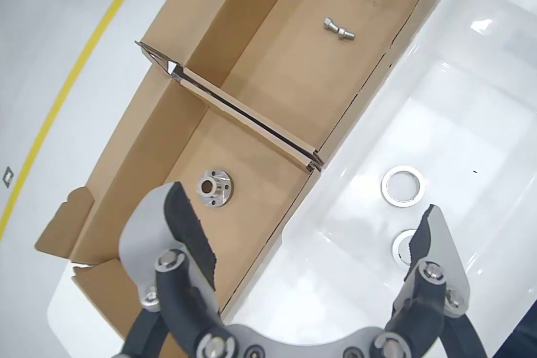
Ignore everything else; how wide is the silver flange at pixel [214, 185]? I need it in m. 0.048 metres
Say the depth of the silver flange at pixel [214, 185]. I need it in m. 0.318 metres
